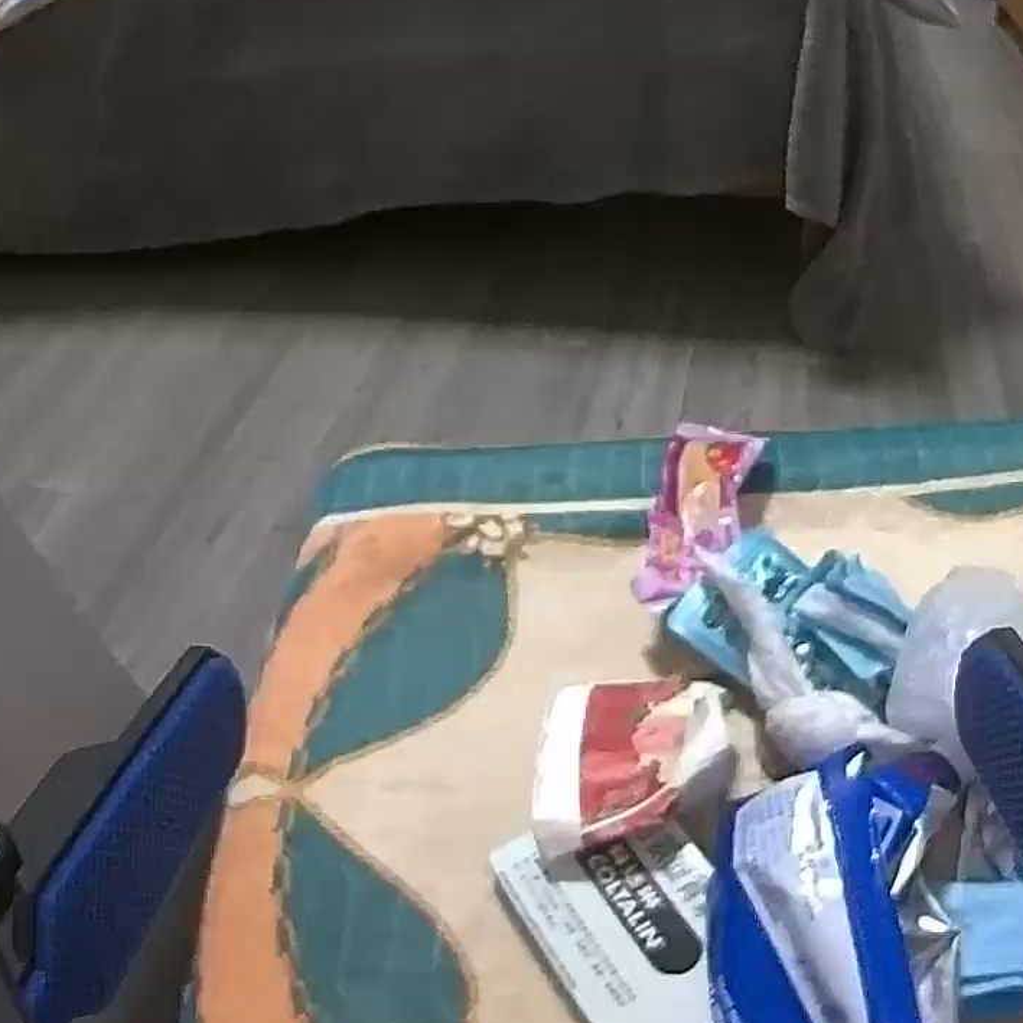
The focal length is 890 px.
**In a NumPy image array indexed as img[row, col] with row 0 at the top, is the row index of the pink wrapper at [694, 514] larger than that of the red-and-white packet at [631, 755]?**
no

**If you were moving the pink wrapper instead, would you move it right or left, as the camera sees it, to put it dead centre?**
left

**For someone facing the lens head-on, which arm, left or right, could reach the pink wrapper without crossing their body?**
left

